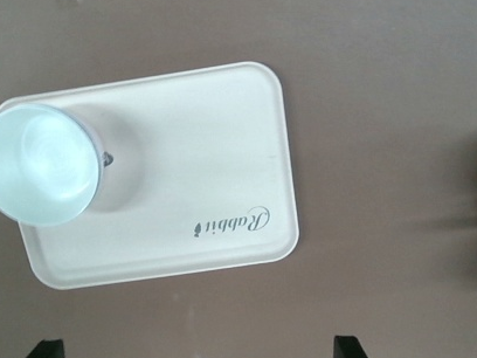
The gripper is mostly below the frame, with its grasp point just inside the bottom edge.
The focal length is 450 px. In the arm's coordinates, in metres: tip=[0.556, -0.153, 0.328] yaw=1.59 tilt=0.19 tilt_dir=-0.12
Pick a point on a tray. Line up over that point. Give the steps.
Tray: pixel (204, 170)
Going straight down, the gripper lands at: (228, 146)
Error right in the picture ≈ -0.027 m
Error up in the picture ≈ -0.025 m
Picture right, in the arm's axes = (cos(yaw), sin(yaw)) = (cos(1.59), sin(1.59)) = (-0.019, 1.000)
Picture up, in the arm's axes = (-sin(yaw), cos(yaw)) = (-1.000, -0.019)
Move = error right · picture right + error up · picture up = -0.027 · (-0.019, 1.000) + (-0.025) · (-1.000, -0.019) = (0.026, -0.027) m
New position = tip + move = (0.556, -0.153) + (0.026, -0.027) = (0.582, -0.180) m
Length of the move = √(0.026² + (-0.027)²) = 0.037 m
Already lined up (within 0.02 m)? 0.037 ≥ 0.02, so no
